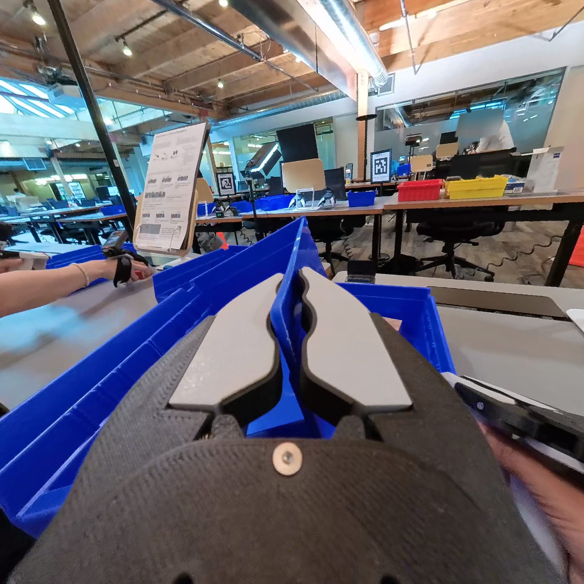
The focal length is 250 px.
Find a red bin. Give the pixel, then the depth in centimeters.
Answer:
(418, 189), 164.0 centimeters

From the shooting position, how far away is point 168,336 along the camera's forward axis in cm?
29.5

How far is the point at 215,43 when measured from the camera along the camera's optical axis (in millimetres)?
4516

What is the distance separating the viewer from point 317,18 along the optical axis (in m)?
3.178

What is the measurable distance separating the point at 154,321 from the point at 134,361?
51mm

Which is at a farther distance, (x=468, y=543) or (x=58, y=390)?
(x=58, y=390)

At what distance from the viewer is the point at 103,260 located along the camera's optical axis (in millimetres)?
753

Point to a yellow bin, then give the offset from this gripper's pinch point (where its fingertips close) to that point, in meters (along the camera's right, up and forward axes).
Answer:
[475, 187], offset (1.129, 0.633, 1.358)

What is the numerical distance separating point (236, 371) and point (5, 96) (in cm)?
725.2

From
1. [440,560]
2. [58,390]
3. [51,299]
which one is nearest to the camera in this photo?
[440,560]

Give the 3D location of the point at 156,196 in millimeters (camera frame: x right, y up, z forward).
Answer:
(-502, 352, 905)

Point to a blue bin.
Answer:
(420, 319)

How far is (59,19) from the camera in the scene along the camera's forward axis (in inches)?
40.22

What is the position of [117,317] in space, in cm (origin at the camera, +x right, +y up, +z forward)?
(-45.8, -6.6, 64.4)

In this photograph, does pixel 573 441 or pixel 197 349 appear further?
pixel 573 441

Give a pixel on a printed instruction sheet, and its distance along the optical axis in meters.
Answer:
(173, 186), 0.860 meters

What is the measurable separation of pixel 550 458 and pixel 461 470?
184 millimetres

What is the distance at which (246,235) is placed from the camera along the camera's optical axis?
3.579m

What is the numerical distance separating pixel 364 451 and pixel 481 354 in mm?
506

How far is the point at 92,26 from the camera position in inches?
142.44

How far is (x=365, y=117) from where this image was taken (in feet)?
15.972
